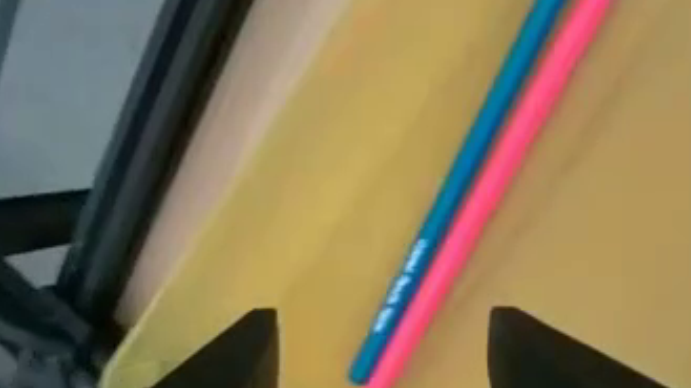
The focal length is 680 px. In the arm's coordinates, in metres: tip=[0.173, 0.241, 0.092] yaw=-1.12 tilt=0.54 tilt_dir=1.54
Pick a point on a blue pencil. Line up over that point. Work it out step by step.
Blue pencil: pixel (490, 124)
Where the gripper would land: (527, 255)
Gap right in the picture ≈ -0.011 m
Gap up in the picture ≈ 0.039 m
Picture right, in the arm's axes = (cos(yaw), sin(yaw)) = (cos(-1.12), sin(-1.12)) = (0.436, -0.900)
Picture up, in the arm's axes = (-sin(yaw), cos(yaw)) = (0.900, 0.436)
Move = gap right · picture right + gap up · picture up = -0.011 · (0.436, -0.900) + 0.039 · (0.900, 0.436) = (0.030, 0.027) m
Target = tip + move = (0.173, 0.241) + (0.030, 0.027) = (0.203, 0.268) m
Distance to move = √(0.030² + 0.027²) = 0.040 m
Already lined up (within 0.02 m)? 0.040 ≥ 0.02, so no
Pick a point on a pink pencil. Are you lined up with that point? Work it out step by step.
Pink pencil: pixel (500, 185)
Where the gripper would land: (527, 255)
Gap right in the picture ≈ -0.007 m
Gap up in the picture ≈ 0.021 m
Picture right, in the arm's axes = (cos(yaw), sin(yaw)) = (cos(-1.12), sin(-1.12)) = (0.436, -0.900)
Picture up, in the arm's axes = (-sin(yaw), cos(yaw)) = (0.900, 0.436)
Move = gap right · picture right + gap up · picture up = -0.007 · (0.436, -0.900) + 0.021 · (0.900, 0.436) = (0.016, 0.015) m
Target = tip + move = (0.173, 0.241) + (0.016, 0.015) = (0.189, 0.256) m
Distance to move = √(0.016² + 0.015²) = 0.022 m
Lined up (within 0.02 m)? 0.022 ≥ 0.02, so no
